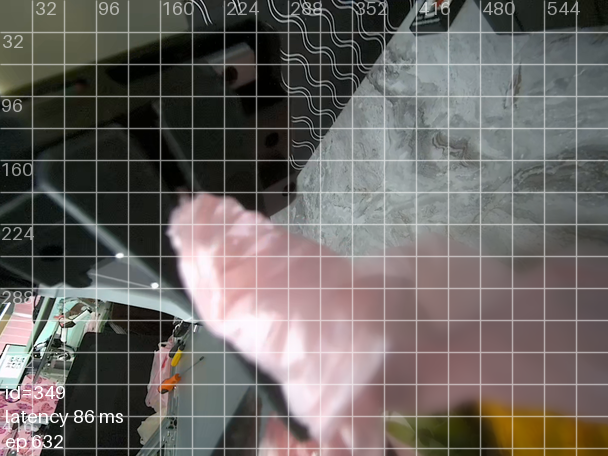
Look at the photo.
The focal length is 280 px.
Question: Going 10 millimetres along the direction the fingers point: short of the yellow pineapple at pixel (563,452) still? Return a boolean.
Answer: true

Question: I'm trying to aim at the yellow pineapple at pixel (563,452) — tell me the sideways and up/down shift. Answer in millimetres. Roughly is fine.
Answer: right: 143 millimetres, then down: 77 millimetres

